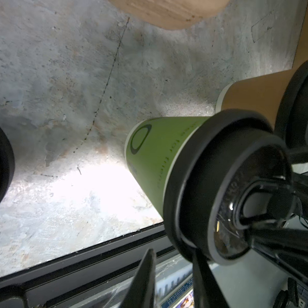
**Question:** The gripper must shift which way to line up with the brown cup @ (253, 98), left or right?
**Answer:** right

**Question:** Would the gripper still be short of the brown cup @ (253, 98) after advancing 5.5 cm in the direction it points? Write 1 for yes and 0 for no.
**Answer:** 1

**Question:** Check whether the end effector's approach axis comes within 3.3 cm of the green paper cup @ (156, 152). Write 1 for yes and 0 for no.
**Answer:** 0

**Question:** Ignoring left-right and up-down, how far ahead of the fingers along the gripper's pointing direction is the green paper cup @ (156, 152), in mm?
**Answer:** roughly 36 mm

